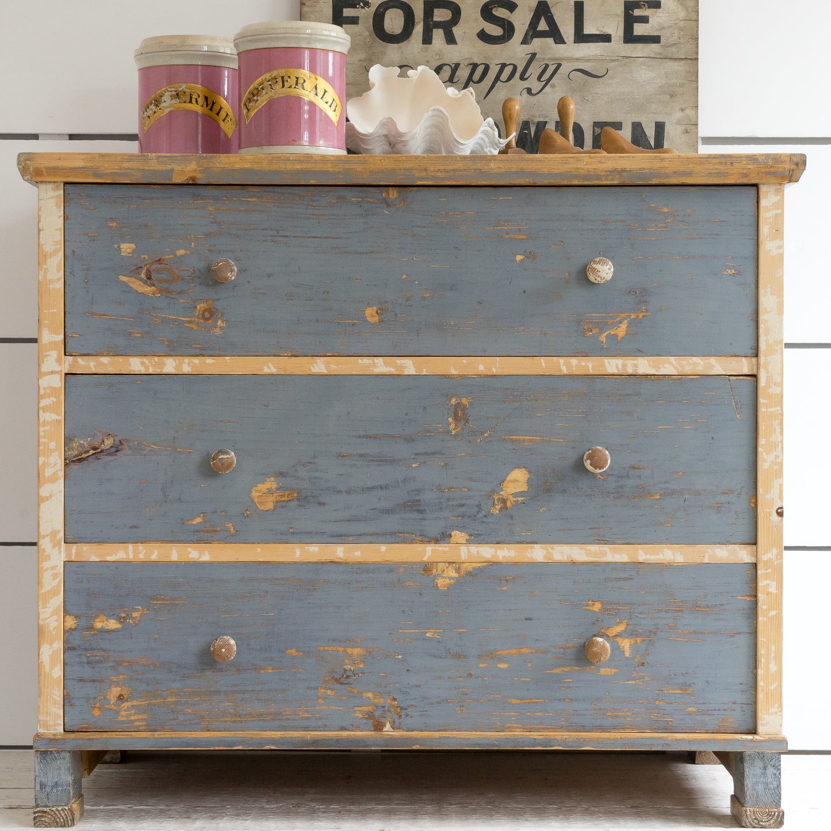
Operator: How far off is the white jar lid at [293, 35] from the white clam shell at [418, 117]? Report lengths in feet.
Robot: 0.8
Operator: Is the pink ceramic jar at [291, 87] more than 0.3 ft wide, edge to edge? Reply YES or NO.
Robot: YES.
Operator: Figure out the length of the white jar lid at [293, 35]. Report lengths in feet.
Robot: 0.5
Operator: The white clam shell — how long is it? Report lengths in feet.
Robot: 0.8
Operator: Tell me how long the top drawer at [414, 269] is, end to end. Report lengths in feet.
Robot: 2.9
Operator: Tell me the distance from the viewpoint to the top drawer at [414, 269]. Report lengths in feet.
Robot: 5.3
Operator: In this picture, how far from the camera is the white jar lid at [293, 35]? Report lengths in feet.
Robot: 5.4
